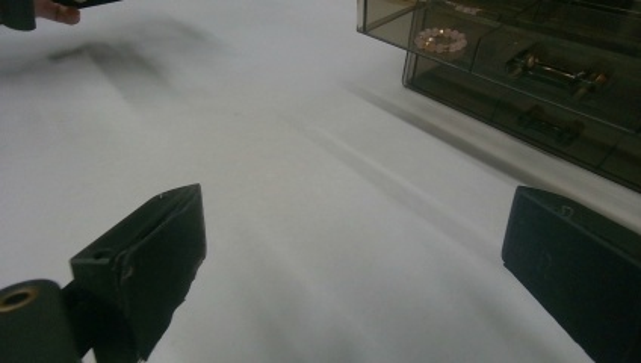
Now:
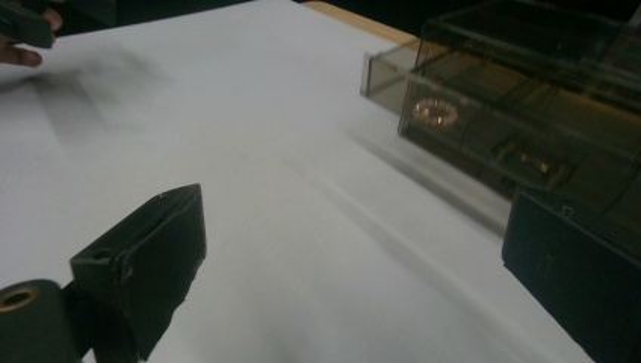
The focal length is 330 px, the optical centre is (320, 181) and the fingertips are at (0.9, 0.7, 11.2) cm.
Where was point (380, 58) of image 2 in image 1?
out of view
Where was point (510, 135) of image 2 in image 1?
[527, 48]
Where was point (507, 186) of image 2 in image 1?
[525, 126]
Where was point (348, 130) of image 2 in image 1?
[348, 84]
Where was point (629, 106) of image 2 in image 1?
out of view
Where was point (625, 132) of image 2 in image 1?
out of view
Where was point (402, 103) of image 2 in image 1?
[404, 33]
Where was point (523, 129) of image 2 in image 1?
[543, 40]
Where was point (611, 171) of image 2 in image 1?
out of view
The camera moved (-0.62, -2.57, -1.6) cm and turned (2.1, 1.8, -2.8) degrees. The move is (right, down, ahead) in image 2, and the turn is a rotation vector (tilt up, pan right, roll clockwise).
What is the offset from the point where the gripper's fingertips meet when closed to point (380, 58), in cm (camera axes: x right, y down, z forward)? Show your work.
In image 1: out of view, so can't triangulate
Depth ≈ 20.9 cm
Right of the camera = (x - centre x) × depth / focal length = (380 - 320) × 20.9 / 330 = 3.8 cm
Down from the camera = (y - centre y) × depth / focal length = (58 - 181) × 20.9 / 330 = -7.8 cm
From the fingertips = (right, down, depth) - fingertips = (3.8, -7.8, 20.9) - (0.9, 0.7, 11.2) = (2.9, -8.5, 9.7) cm
Between the fingers? no
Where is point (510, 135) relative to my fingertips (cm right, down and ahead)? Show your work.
In image 1: (527, 48)
Lens distortion: small
Corrected for the turn = (527, 48) rotated by (-2.1, -1.8, 2.8) degrees = (516, 74)
Parallax in y = 74 - 135 = -61 px
Pixels from centre = 74 - 181 = -107 px
Depth = (focal length × move down - pixels from centre × move ahead) / parallax = (330 × (-2.57) - (-107) × (-1.6)) / (-61) = (-848.1 - 171.2) / (-61) = -1019.3 / (-61) = 16.7 cm
Right of the camera = (x - centre x) × depth / focal length = (510 - 320) × 16.7 / 330 = 9.6 cm
Down from the camera = (y - centre y) × depth / focal length = (135 - 181) × 16.7 / 330 = -2.3 cm
From the fingertips = (right, down, depth) - fingertips = (9.6, -2.3, 16.7) - (0.9, 0.7, 11.2) = (8.7, -3.0, 5.5) cm
Between the fingers? no
